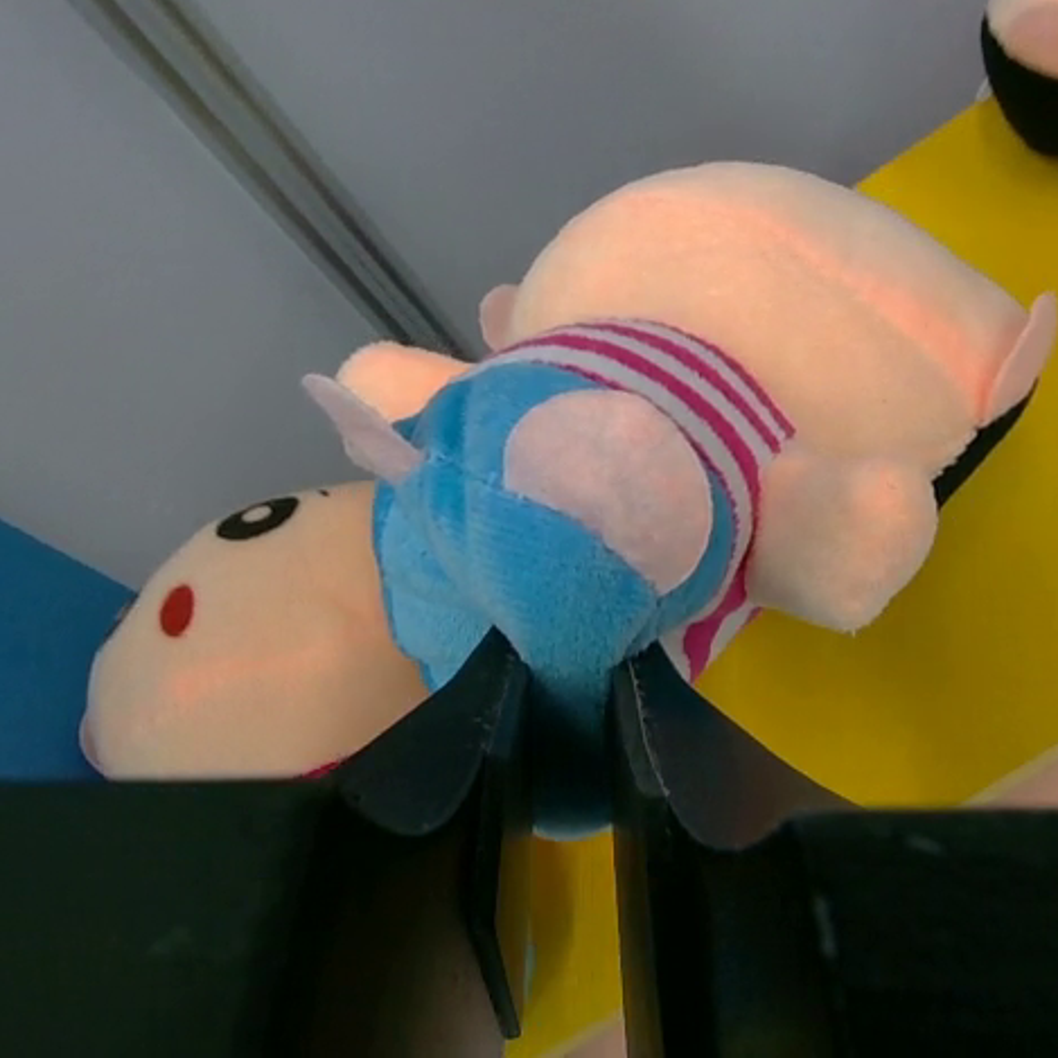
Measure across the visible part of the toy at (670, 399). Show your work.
Physical size ≈ 9.0 cm
Edge pixels: (553, 243), (841, 627)
Size in the image = √((841 − 553)² + (627 − 243)²) = 480 px
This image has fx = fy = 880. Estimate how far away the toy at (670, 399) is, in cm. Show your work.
Distance = focal length × physical size ÷ size in the image = 880 × 9.0 ÷ 480 = 16.5 cm
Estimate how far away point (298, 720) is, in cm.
20.9
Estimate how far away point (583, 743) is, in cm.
12.1
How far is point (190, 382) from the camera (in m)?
0.42
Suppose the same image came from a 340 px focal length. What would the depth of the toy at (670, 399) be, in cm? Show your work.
Distance = focal length × physical size ÷ size in the image = 340 × 9.0 ÷ 480 = 6.4 cm
